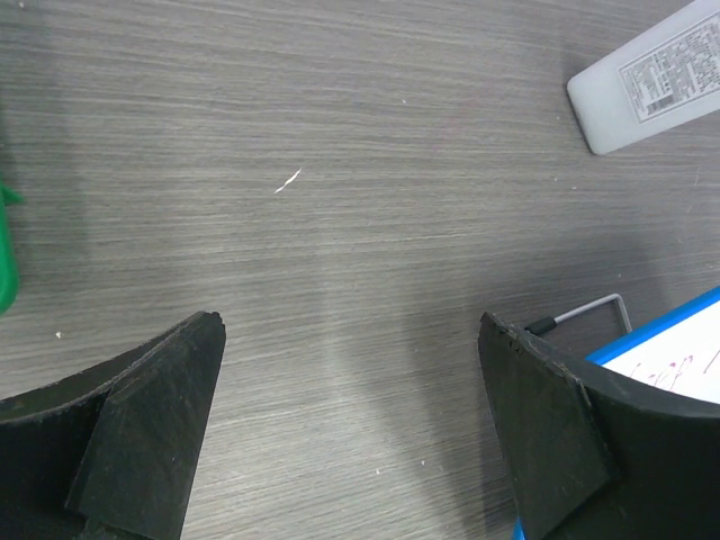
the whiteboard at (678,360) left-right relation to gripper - right
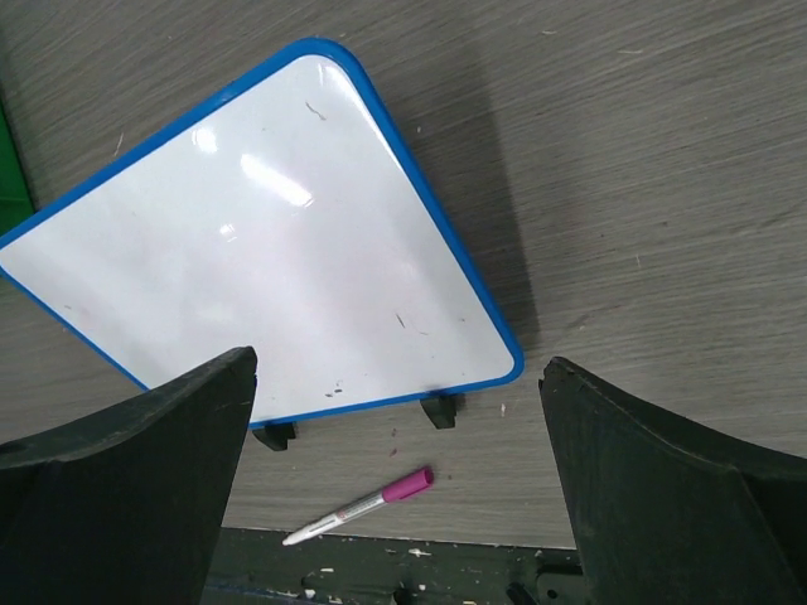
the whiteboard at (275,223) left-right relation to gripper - left
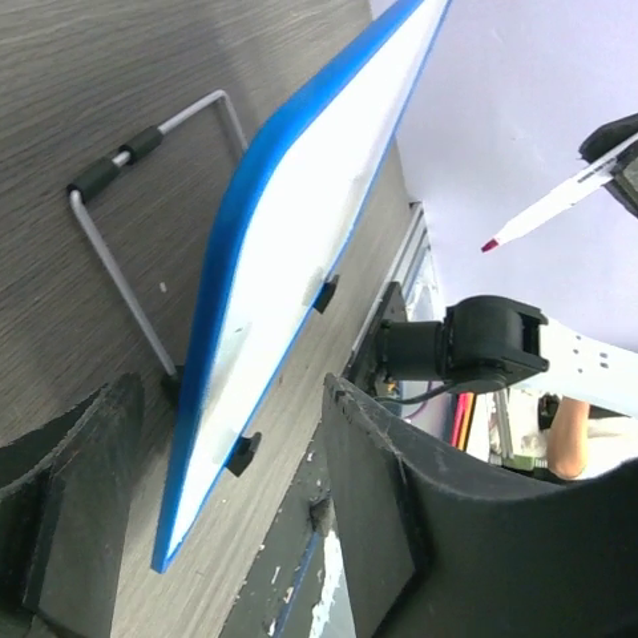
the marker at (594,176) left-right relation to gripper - right
